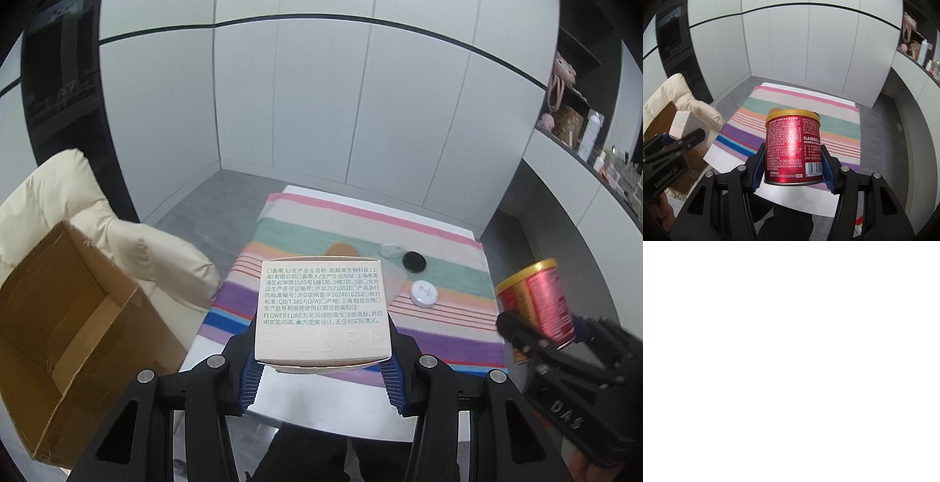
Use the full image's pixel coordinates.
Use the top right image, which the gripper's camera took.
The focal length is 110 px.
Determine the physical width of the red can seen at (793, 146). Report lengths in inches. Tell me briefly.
roughly 1.9 inches
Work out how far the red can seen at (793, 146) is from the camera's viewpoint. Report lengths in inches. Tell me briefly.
3.3 inches.
